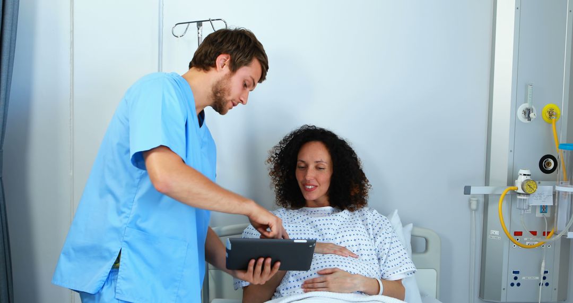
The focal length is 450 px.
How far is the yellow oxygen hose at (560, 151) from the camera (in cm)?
192.0
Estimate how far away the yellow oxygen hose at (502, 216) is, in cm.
190.0
